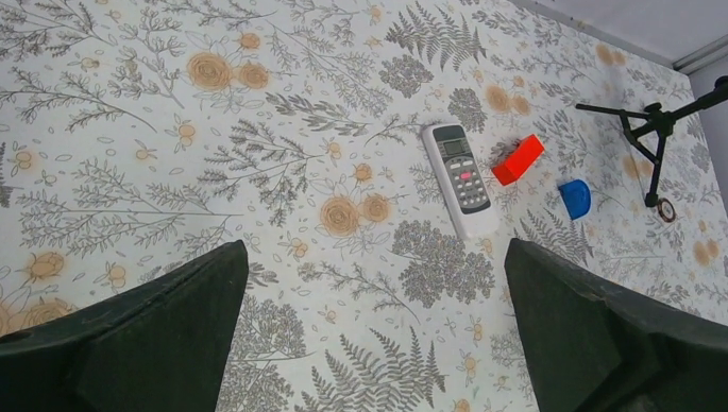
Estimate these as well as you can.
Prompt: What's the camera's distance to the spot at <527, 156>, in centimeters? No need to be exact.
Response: 55

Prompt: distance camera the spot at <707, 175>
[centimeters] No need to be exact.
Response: 77

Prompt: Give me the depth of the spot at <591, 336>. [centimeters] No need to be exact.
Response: 9

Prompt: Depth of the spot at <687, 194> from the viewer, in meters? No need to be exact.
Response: 0.73

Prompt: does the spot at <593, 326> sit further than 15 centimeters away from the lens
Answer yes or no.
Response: No.

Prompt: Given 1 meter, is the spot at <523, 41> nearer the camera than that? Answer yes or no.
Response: Yes.

